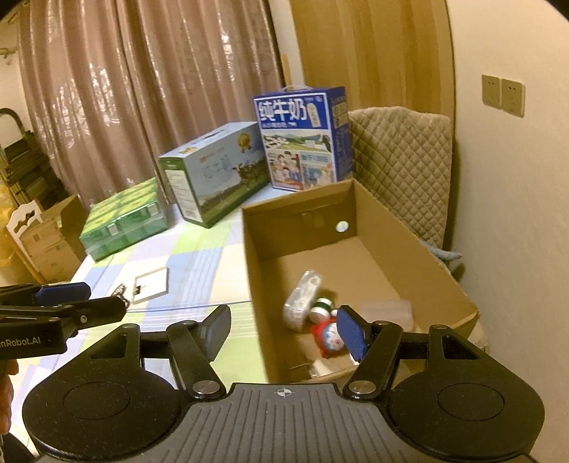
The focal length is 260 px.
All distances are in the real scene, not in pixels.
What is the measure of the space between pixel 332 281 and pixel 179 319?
286 mm

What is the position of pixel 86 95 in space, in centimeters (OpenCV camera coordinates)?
(-130.2, -99.4, 118.5)

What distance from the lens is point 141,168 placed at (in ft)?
5.165

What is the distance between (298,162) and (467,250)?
685mm

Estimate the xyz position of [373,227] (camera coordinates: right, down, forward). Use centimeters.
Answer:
(15.5, -3.4, 43.9)

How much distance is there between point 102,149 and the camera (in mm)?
1435

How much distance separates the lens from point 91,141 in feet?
4.506

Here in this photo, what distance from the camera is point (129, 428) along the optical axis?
0.038 m

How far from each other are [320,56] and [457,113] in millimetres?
490

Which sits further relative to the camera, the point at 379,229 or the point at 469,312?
the point at 379,229

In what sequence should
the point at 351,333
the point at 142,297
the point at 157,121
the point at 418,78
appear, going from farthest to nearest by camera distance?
the point at 157,121
the point at 418,78
the point at 142,297
the point at 351,333

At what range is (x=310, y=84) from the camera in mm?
636

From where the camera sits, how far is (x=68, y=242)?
103.9cm

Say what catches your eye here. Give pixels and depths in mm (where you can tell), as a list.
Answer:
- blue milk carton [303,139]: 620 mm
- open cardboard box [256,285]
- green shrink-wrapped pack [121,221]: 638 mm
- white flat box [152,282]: 545 mm
- light blue carton [213,171]: 639 mm

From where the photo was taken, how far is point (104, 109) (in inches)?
50.10

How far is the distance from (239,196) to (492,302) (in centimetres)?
88.3

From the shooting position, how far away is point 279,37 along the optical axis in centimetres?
100.4

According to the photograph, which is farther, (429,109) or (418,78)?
(429,109)
